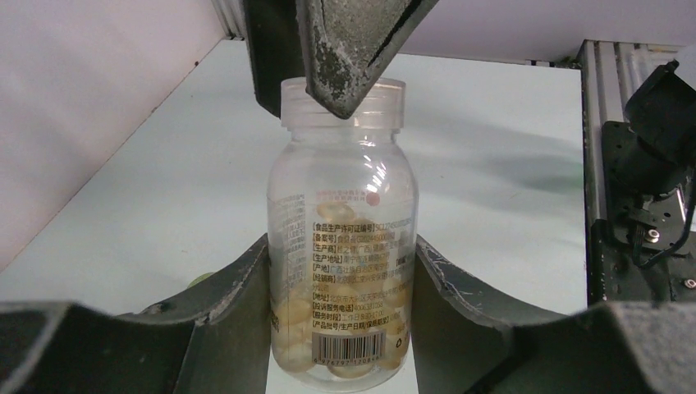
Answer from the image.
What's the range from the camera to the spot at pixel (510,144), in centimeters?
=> Approximately 49.9cm.
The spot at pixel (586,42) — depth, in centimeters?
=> Estimated at 61.0cm.
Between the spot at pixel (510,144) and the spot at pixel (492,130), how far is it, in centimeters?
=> 3.6cm
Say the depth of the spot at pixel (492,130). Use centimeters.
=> 51.9cm from the camera.
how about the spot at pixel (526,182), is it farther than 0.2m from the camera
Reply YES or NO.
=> YES
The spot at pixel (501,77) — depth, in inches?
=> The camera is 23.0in from the spot at pixel (501,77).
